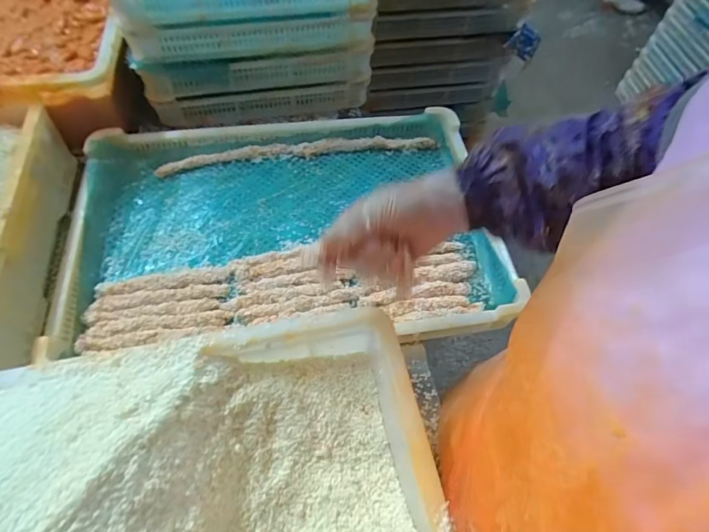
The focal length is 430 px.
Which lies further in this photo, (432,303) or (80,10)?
(80,10)

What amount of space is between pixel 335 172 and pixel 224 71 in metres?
0.271

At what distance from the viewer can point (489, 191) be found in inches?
14.97

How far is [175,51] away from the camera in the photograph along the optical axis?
2.382 ft

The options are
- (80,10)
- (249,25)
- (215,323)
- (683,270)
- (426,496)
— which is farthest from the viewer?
(80,10)

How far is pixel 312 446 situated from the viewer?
45.2 centimetres

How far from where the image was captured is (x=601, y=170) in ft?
1.207

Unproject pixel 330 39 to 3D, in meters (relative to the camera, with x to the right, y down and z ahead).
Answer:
(-0.042, -0.392, 0.736)

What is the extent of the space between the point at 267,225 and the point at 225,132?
20.5 cm

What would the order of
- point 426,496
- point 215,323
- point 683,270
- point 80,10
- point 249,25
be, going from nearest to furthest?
point 683,270 < point 426,496 < point 215,323 < point 249,25 < point 80,10

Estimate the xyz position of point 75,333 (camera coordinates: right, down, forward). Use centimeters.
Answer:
(-36.3, 8.7, 55.2)

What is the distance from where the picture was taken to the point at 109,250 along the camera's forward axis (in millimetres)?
645

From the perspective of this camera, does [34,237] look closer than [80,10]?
Yes

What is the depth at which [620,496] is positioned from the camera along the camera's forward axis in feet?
0.609

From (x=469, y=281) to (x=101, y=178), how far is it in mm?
612

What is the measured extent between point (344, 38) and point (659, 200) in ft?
2.137

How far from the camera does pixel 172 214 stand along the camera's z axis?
68.1 centimetres

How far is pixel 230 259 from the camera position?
62.6 centimetres

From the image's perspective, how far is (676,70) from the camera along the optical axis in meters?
2.090

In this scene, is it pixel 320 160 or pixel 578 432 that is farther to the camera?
pixel 320 160

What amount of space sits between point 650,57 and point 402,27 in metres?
1.885

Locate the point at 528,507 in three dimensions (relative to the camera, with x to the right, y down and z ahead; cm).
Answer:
(9.7, 13.5, 23.7)

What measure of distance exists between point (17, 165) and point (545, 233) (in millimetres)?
689
